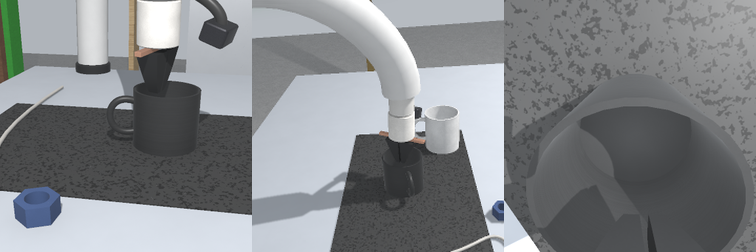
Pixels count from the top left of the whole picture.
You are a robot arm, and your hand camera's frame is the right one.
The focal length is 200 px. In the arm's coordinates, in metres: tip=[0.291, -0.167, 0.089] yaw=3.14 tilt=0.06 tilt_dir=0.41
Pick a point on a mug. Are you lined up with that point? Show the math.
Mug: at (638, 169)
Spot straight below the gripper: (639, 151)
Error right in the image ≈ 0.001 m
Error up in the image ≈ -0.017 m
Image right, in the arm's axes = (cos(yaw), sin(yaw)) = (cos(3.14), sin(3.14)) = (-1.000, 0.002)
Image up, in the arm's axes = (-sin(yaw), cos(yaw)) = (-0.002, -1.000)
Move = error right × image right + error up × image up = 0.001 × (-1.000, 0.002) + (-0.017) × (-0.002, -1.000) = (-0.001, 0.017) m
New position = tip + move = (0.291, -0.167) + (-0.001, 0.017) = (0.290, -0.150) m
Distance to move = √((-0.001)² + 0.017²) = 0.017 m
Lined up (within 0.02 m)? 0.017 < 0.02, so yes
